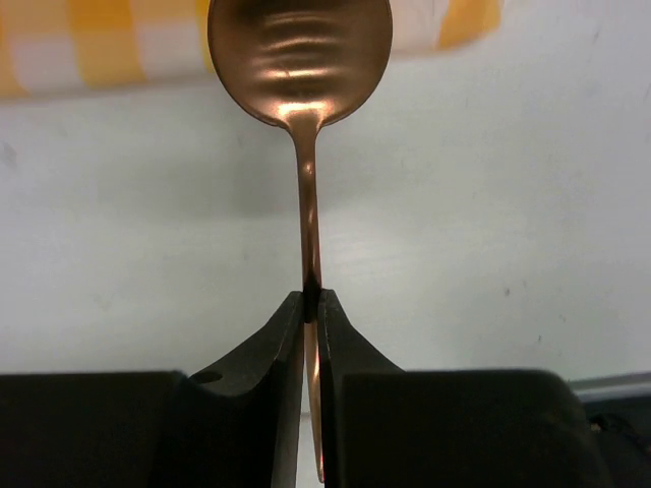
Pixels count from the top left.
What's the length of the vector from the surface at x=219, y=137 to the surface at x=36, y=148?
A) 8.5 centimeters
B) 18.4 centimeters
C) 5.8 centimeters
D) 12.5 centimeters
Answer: A)
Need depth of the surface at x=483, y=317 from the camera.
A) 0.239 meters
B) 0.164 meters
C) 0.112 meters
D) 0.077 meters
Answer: A)
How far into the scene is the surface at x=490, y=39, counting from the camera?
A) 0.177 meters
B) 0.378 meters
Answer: A)
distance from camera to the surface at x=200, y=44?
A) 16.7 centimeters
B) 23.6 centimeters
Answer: A)
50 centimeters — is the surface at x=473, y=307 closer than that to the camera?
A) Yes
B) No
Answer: A)
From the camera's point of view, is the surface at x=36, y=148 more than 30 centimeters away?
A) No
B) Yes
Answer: A)
